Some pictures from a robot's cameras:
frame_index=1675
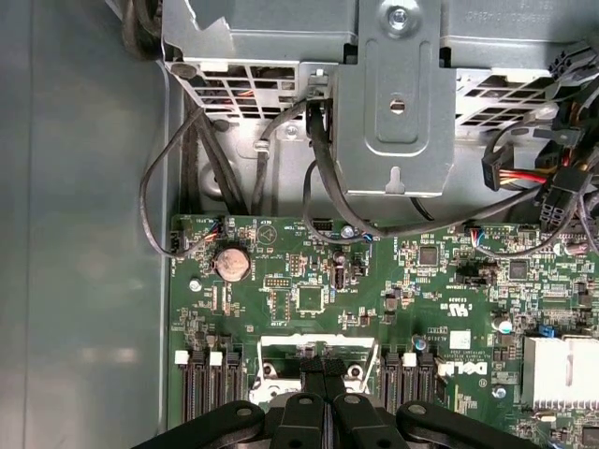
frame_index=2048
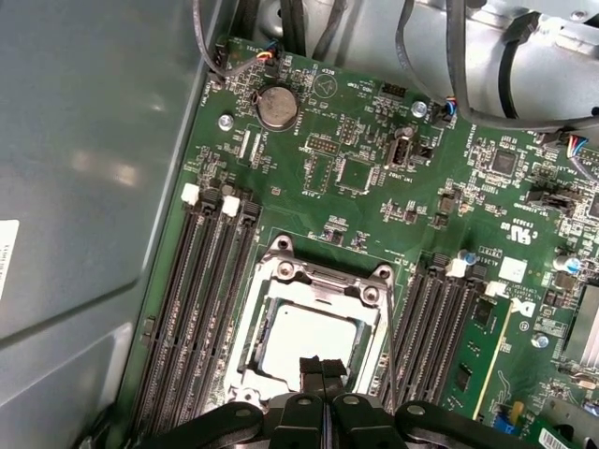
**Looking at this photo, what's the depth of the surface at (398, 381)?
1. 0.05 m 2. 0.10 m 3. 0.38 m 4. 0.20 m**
4

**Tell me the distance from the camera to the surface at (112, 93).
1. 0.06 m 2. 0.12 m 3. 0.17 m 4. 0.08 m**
2

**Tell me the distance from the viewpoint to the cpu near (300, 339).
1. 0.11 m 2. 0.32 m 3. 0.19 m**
3

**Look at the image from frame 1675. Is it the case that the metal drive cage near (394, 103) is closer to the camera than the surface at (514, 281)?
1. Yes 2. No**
1

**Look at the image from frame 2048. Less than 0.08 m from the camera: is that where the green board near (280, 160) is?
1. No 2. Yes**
1

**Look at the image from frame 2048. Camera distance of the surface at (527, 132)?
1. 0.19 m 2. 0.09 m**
1

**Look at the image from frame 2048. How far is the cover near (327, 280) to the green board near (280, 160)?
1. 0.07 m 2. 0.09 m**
1

